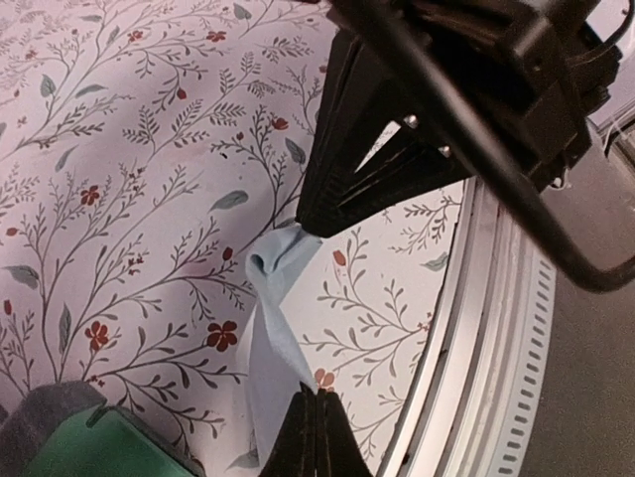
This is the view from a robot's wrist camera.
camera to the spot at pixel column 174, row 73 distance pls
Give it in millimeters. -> 234
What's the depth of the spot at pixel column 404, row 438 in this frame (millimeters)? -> 183
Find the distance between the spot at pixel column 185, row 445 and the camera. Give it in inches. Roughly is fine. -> 6
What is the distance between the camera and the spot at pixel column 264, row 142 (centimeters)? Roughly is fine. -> 23
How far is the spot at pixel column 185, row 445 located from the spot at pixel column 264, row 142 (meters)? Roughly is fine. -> 0.20
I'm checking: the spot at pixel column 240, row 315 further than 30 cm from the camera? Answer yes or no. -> no
